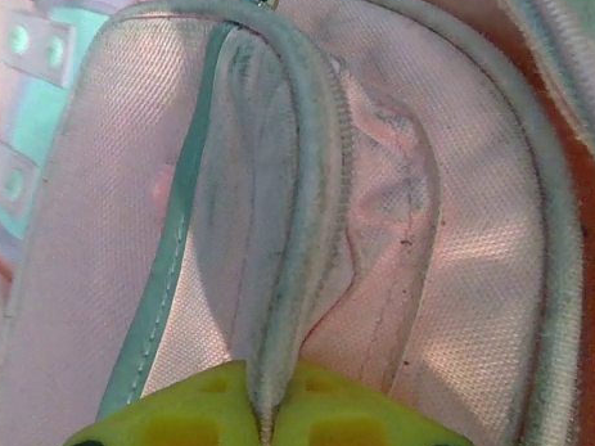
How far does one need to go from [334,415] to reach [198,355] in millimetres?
37

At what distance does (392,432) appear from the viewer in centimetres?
6.8

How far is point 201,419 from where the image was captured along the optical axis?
7.0cm

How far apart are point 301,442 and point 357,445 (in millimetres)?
11

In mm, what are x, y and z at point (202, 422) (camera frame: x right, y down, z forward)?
(-13, 28, 70)

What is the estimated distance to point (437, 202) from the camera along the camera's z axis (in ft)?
0.294

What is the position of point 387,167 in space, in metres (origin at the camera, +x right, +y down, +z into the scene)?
(0.016, -0.010, 0.091)

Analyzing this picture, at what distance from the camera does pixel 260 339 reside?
7.5 centimetres

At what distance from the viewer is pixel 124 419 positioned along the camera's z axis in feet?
0.222

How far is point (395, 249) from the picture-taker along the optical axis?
0.292 feet

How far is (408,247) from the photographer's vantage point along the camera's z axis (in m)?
0.089

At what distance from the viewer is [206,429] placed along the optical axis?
6.9 centimetres

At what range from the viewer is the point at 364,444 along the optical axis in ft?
0.232

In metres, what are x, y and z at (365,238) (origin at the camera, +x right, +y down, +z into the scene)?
(0.012, 0.003, 0.089)
